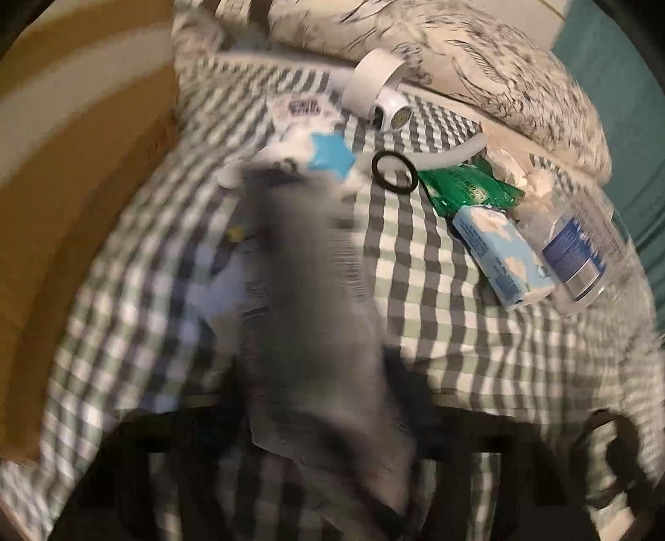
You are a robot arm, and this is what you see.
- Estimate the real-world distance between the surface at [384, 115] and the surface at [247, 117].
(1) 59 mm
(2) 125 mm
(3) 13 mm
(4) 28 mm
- (2) 125 mm
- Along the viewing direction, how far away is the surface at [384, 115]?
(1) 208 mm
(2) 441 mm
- (1) 208 mm
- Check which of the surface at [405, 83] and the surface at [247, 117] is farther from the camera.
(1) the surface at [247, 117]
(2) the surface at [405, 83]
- (2) the surface at [405, 83]
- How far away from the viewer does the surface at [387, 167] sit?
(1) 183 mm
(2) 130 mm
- (1) 183 mm
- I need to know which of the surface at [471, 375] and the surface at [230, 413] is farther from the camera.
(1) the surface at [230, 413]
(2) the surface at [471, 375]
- (2) the surface at [471, 375]
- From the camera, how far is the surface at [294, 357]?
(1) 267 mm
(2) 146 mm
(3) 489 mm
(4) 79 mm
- (4) 79 mm
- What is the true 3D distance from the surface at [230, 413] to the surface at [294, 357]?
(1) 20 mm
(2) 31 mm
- (2) 31 mm
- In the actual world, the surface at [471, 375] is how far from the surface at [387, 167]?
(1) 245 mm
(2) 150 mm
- (2) 150 mm
